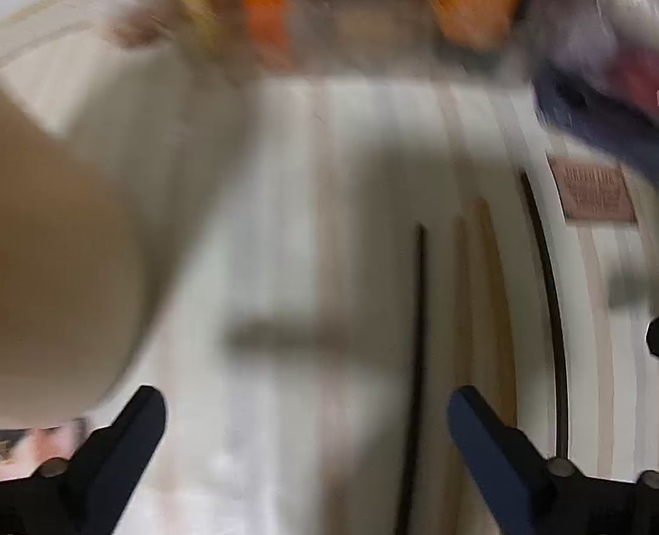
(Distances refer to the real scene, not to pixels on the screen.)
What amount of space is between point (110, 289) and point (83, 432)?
0.098 meters

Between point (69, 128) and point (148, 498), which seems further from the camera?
point (69, 128)

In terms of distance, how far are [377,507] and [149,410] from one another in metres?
0.126

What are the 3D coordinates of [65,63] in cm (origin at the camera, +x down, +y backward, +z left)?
(-18.7, -23.6, 23.1)

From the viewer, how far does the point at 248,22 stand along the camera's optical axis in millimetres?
185

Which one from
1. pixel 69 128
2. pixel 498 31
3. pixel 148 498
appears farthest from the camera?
pixel 69 128

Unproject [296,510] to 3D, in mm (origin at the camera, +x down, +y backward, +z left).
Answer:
(118, -155, 14)

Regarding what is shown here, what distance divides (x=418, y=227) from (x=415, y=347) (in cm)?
6.2

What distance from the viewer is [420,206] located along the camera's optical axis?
0.637ft

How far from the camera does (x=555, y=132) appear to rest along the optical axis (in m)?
0.208

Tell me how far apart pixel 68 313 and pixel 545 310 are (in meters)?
0.225

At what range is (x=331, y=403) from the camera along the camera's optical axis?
6.64 inches

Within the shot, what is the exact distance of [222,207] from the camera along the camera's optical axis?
0.194m

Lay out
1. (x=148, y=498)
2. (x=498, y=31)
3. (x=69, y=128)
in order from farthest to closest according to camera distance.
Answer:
(x=69, y=128)
(x=498, y=31)
(x=148, y=498)

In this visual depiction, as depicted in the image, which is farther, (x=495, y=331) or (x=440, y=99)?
(x=440, y=99)

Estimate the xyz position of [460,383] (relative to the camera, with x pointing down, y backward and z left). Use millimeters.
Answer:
(57, -172, -66)

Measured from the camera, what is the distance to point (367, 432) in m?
0.165

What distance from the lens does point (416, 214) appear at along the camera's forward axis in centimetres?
19.3

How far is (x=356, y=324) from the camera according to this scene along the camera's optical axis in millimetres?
178

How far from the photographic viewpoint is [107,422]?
0.165 meters

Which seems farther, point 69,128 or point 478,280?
point 69,128

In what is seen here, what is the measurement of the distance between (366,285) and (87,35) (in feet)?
1.101

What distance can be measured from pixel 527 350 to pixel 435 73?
0.584 ft
